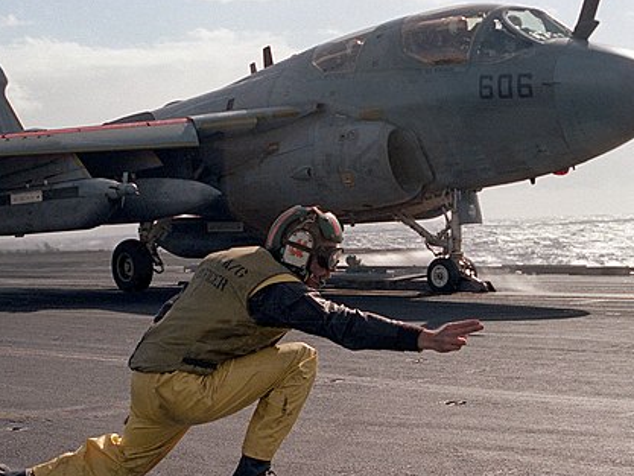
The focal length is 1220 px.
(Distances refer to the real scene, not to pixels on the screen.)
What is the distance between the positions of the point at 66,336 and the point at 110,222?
276 inches

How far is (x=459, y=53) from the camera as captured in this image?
19.1 metres

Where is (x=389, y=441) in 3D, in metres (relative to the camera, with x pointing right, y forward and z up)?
(0.47, 7.85, -1.32)

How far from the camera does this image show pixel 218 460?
742 cm

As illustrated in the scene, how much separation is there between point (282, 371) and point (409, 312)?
1014 centimetres

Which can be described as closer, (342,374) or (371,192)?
(342,374)

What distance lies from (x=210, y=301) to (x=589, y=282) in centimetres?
1835

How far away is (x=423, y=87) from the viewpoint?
19356mm

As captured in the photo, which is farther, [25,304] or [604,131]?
[25,304]

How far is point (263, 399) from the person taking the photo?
644 cm

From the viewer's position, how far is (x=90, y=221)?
21489 mm

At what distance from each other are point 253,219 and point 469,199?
164 inches

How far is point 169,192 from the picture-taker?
2175 centimetres

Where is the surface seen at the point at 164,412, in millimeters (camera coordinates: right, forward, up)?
(-797, 6312, -917)

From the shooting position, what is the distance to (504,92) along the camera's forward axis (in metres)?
18.5

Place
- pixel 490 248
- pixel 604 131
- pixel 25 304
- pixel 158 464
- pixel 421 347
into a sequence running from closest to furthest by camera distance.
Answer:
pixel 421 347 → pixel 158 464 → pixel 604 131 → pixel 25 304 → pixel 490 248

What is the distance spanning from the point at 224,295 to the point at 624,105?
12.7 metres

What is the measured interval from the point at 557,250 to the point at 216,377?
53.1 m

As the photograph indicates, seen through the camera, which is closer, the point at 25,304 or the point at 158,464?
the point at 158,464

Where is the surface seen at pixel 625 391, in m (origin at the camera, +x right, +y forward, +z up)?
(2.42, 9.70, -1.21)

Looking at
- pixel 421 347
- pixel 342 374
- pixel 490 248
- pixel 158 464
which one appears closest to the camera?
pixel 421 347

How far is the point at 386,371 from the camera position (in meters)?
11.3

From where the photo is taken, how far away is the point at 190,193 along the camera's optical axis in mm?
21716
